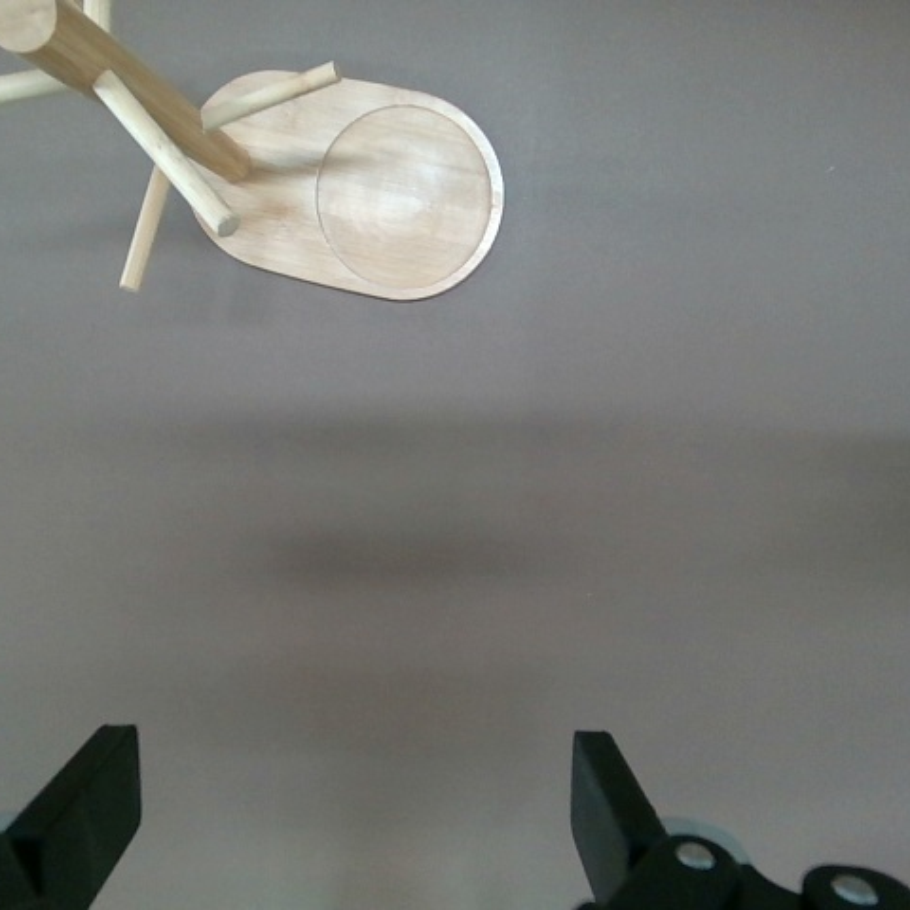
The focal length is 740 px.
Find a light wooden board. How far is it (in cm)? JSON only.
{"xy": [372, 194], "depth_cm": 49.9}
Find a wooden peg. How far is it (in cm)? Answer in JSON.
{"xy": [48, 33], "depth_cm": 22.1}
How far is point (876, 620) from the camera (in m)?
0.581
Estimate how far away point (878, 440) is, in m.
0.545
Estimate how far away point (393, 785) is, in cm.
61.3
